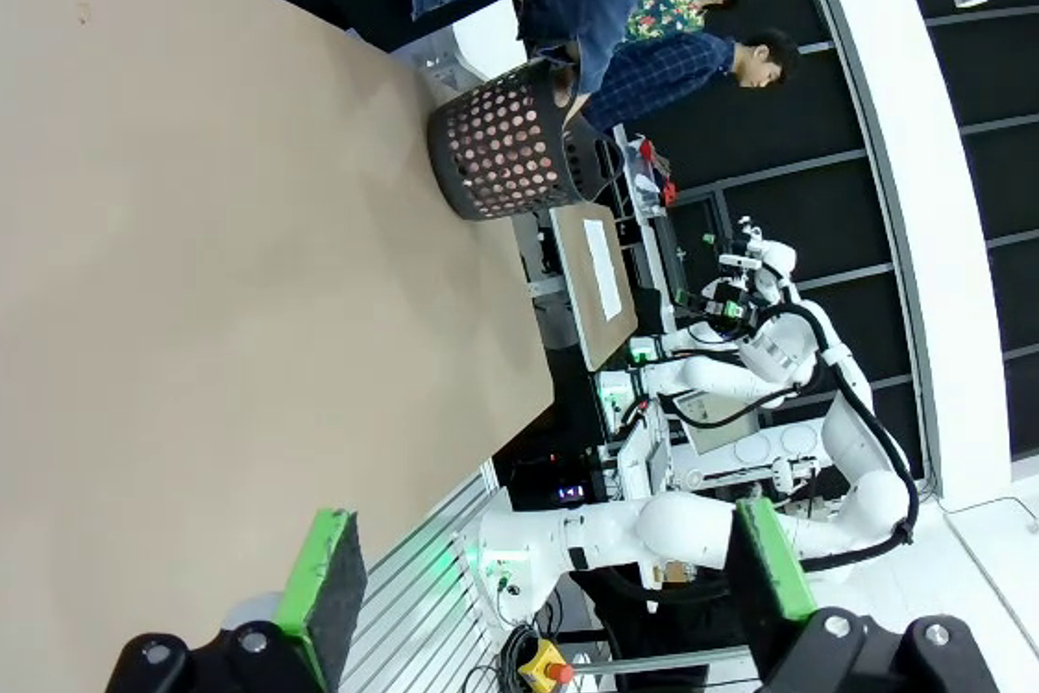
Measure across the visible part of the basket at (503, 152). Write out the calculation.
True size ≈ 20.3 cm
Edges: (486, 84), (545, 208)
Size in the image = √((545 - 486)² + (208 - 84)²) = 137 px
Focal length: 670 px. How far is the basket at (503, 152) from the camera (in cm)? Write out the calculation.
Depth = focal length × true size / size in the image = 670 × 20.3 / 137 = 99.3 cm
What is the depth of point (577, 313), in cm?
211.1
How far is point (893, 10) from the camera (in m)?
3.959
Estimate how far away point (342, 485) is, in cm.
59.1
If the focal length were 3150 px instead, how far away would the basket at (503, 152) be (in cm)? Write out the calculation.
Depth = focal length × true size / size in the image = 3150 × 20.3 / 137 = 466.8 cm
